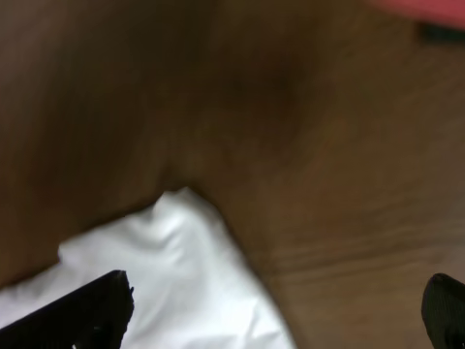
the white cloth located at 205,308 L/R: left
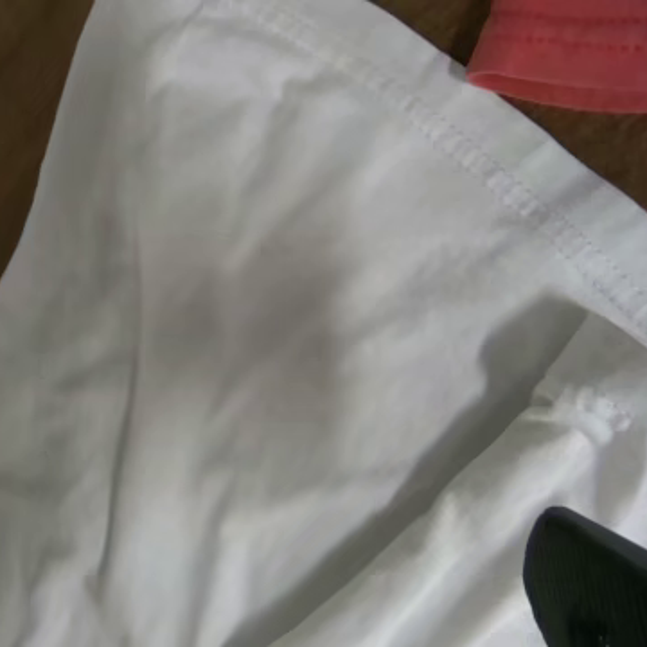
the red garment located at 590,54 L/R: right
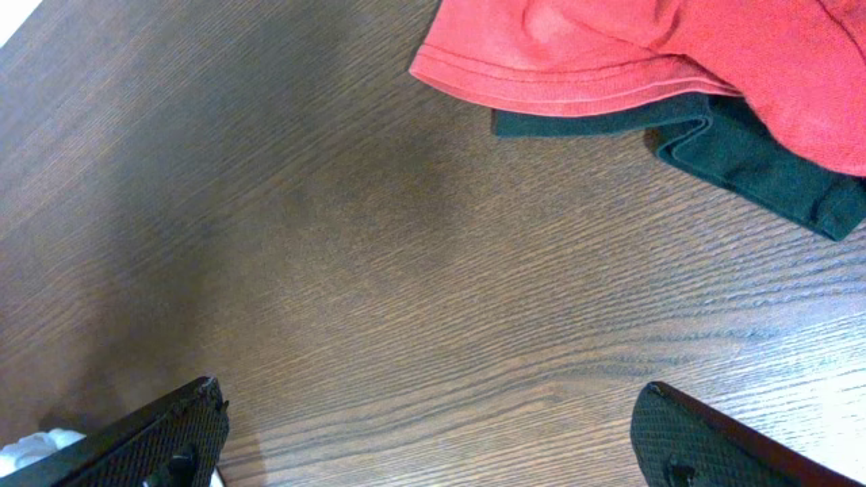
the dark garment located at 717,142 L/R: right
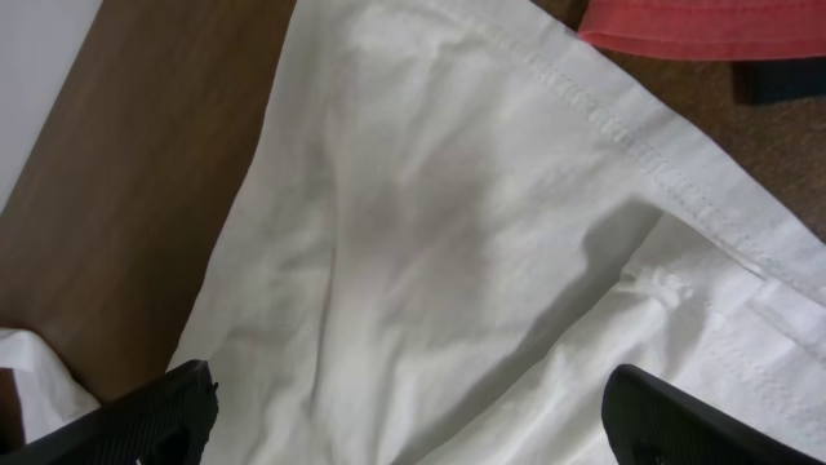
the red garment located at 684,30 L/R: right
